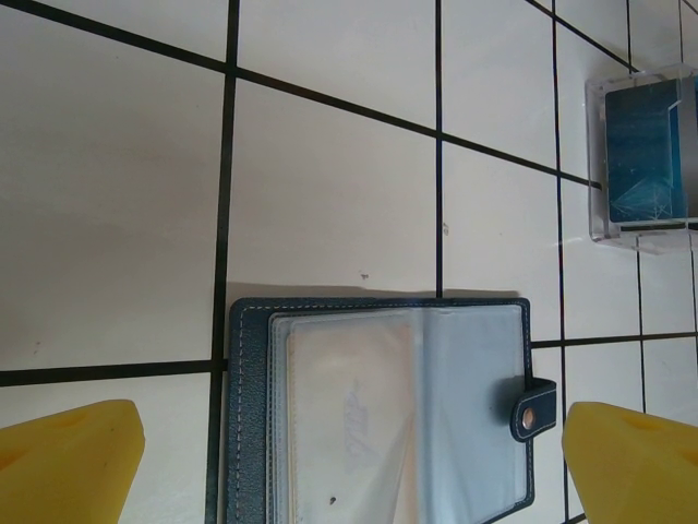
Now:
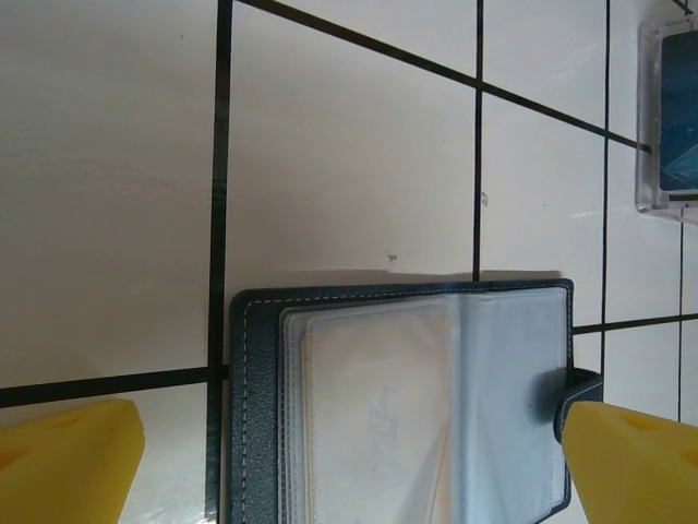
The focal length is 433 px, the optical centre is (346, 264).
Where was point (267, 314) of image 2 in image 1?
[259, 318]
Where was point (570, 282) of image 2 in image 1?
[527, 300]
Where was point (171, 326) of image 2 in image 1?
[184, 326]
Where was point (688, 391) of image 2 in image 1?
[653, 406]
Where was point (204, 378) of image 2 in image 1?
[208, 368]
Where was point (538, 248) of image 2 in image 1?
[496, 271]
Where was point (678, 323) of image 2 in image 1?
[639, 342]
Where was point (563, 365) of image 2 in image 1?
[521, 373]
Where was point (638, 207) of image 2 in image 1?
[592, 237]
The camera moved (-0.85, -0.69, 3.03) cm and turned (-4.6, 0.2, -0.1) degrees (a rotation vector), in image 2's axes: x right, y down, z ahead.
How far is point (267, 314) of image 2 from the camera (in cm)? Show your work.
Same point in image 1: (259, 318)
Lens distortion: small
Without the rotation = (259, 318) rotated by (4.6, -0.2, 0.1) degrees = (258, 283)
Shift in y = 283 − 314 = -31 px
Pixels from centre = 283 − 264 = 19 px
Depth = (focal length × move down − pixels from centre × move ahead) / shift = (433 × (-0.69) − 19 × 3.03) / (-31) = (-298.77 − 57.57) / (-31) = -356.34 / (-31) = 11.5 cm
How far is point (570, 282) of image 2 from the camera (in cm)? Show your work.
Same point in image 1: (527, 300)
Lens distortion: small
Without the rotation = (527, 300) rotated by (4.6, -0.2, 0.1) degrees = (525, 265)
Shift in x = 525 − 570 = -45 px
Pixels from centre = 525 − 346 = 179 px
Depth = (focal length × move right − pixels from centre × move ahead) / shift = (433 × (-0.85) − 179 × 3.03) / (-45) = (-368.05 − 542.37) / (-45) = -910.42 / (-45) = 20.2 cm
